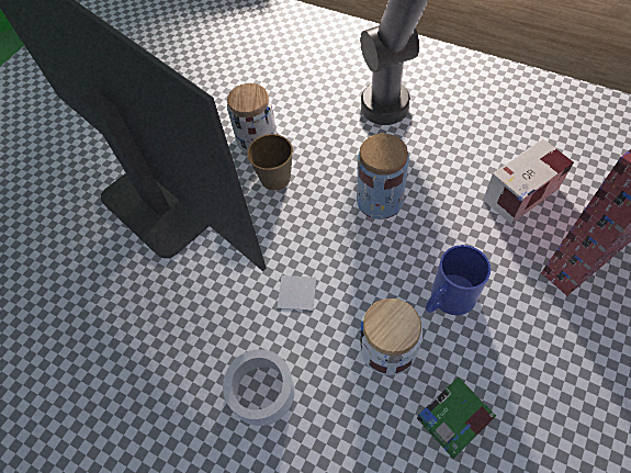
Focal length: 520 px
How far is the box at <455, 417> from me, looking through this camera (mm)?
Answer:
750
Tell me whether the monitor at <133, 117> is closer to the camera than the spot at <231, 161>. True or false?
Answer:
false
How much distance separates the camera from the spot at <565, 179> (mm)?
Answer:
978
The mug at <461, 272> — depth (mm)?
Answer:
877
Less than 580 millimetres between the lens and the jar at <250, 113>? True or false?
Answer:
false
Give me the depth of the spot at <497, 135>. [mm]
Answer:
1041
